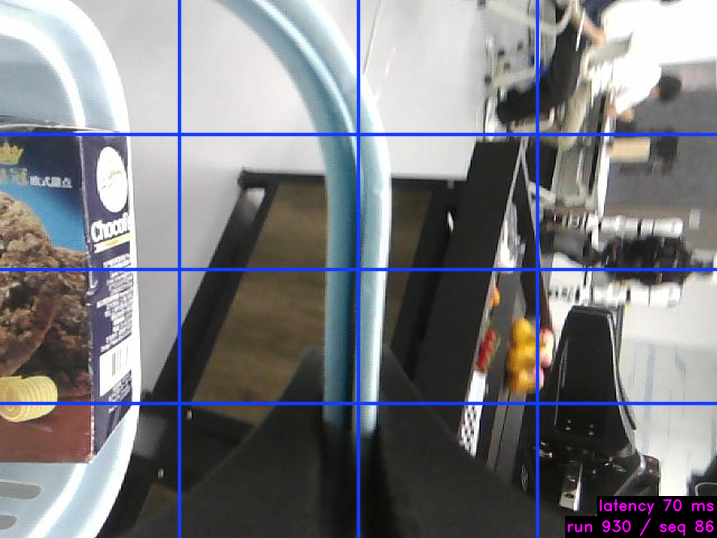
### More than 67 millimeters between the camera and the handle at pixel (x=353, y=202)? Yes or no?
yes

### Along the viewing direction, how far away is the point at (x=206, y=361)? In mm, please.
About 1387 millimeters from the camera.

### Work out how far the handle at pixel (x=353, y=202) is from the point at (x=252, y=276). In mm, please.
About 1372 millimeters apart.

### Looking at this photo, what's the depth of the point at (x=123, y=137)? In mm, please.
That's 212 millimeters.

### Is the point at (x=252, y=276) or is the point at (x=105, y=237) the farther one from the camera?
The more distant is the point at (x=252, y=276).

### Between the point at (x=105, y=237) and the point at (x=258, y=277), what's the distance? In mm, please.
~1231 millimeters

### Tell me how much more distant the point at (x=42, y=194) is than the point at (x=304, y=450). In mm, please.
Looks like 102 millimeters.

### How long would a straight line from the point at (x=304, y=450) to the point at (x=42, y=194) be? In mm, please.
146 millimeters

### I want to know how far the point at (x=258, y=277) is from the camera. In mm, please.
It's about 1424 millimeters away.

